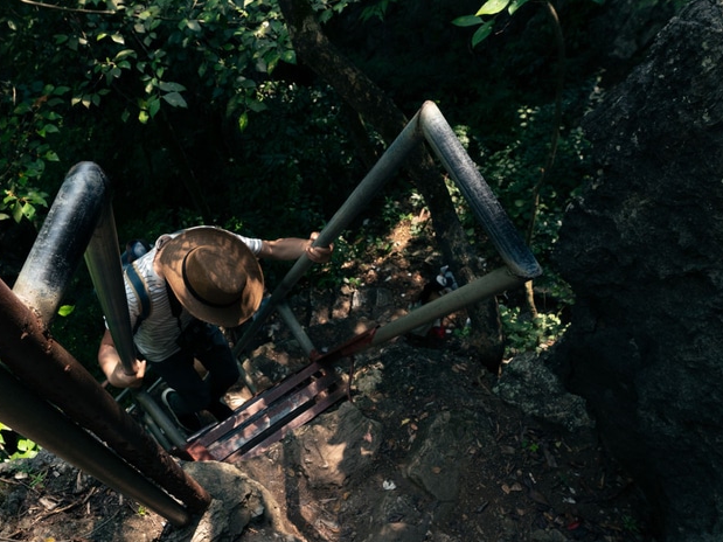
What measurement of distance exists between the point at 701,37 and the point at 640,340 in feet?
5.24

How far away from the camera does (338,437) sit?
4910 millimetres

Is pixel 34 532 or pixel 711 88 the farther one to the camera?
pixel 711 88

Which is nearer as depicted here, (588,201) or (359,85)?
(588,201)

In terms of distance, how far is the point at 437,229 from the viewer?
5.79m

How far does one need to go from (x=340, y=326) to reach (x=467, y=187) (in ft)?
16.3

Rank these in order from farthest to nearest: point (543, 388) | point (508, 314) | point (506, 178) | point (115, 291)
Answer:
point (506, 178), point (508, 314), point (543, 388), point (115, 291)

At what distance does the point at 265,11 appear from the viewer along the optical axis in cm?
486

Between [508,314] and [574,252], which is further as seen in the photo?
[508,314]

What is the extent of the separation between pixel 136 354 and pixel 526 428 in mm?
3436

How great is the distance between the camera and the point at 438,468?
4.60m

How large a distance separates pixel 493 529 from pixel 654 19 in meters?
5.32

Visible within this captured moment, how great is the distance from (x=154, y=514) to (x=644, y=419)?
2833 mm

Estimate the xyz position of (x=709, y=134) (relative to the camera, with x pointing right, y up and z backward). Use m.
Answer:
(1.59, 0.61, -3.47)

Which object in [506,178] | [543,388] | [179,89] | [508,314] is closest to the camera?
[179,89]

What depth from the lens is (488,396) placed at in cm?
529

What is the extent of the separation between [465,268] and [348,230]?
2710 mm

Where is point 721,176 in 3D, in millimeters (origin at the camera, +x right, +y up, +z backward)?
(1652, 411, -3468)

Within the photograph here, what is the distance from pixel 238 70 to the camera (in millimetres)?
4742

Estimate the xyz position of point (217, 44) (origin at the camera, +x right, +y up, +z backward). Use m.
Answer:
(-1.03, 1.56, -4.58)

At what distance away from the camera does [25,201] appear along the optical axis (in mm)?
4138

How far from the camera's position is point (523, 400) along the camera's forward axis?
16.9ft

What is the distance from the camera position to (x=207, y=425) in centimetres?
483
